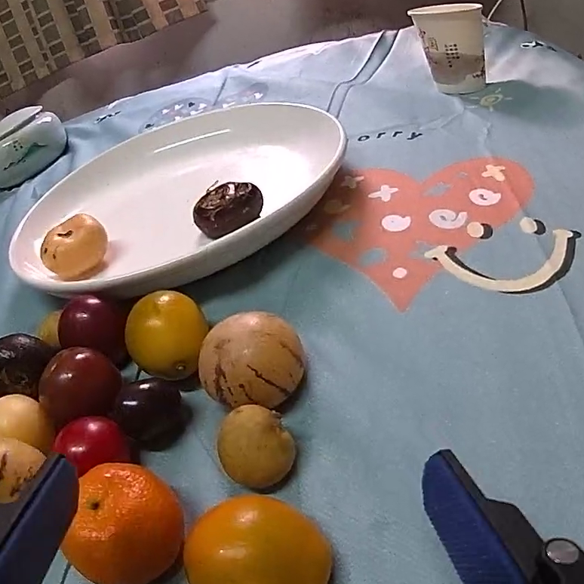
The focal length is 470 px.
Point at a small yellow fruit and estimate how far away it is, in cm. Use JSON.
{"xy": [257, 452], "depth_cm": 15.0}
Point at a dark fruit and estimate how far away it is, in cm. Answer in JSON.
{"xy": [81, 384], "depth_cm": 18.7}
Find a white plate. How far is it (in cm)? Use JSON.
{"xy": [144, 186], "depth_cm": 38.4}
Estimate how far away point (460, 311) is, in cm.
18.6
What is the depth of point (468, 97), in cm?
34.5
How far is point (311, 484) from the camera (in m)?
0.154
